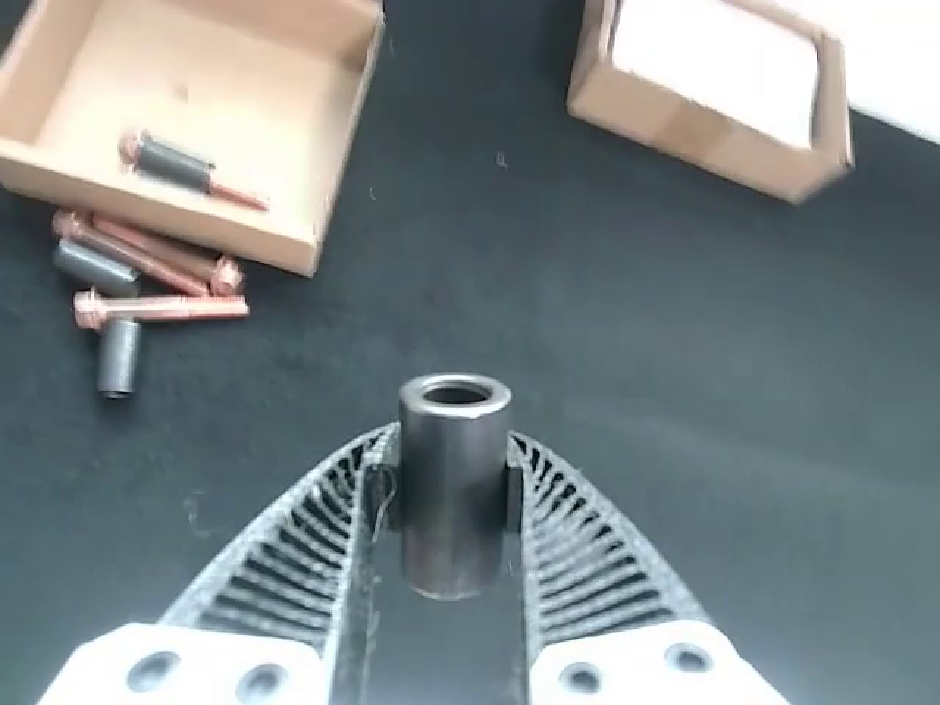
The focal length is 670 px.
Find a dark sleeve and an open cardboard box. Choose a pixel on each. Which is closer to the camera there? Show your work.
Dark sleeve: at (454, 491), depth ≈ 11.7 cm
Open cardboard box: at (316, 162), depth ≈ 38.3 cm
Comparison: 11.7 < 38.3
Closer: dark sleeve
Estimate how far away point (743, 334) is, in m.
0.432
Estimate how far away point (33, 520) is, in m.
0.290
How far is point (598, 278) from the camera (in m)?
0.416
